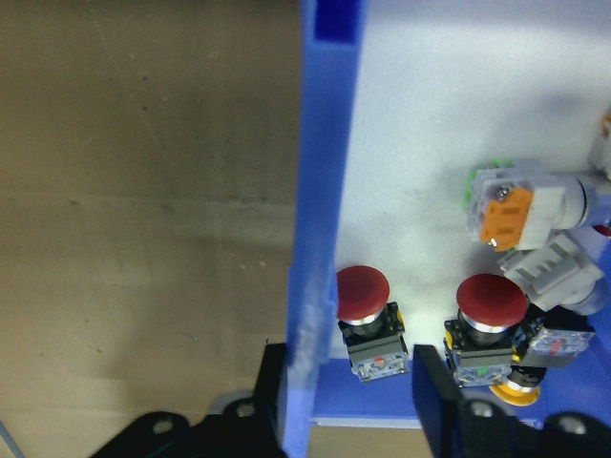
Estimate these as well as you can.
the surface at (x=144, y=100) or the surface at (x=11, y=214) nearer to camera the surface at (x=144, y=100)
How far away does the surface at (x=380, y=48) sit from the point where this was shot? 20.5 cm
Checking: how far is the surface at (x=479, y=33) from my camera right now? 20.1 cm
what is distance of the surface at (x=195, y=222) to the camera 27.7 cm
